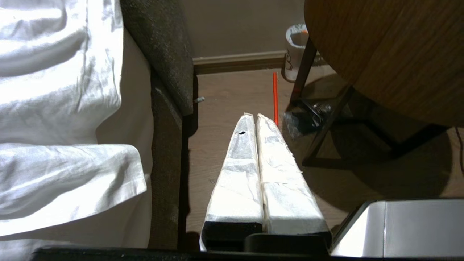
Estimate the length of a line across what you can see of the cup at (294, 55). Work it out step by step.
True size ≈ 21.5 cm
Opposite edges: (292, 82), (298, 24)
Apparent size = √((298 - 292)² + (82 - 24)²) = 58 px
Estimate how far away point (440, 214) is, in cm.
42.7
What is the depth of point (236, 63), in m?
0.90
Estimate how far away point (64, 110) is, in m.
0.20
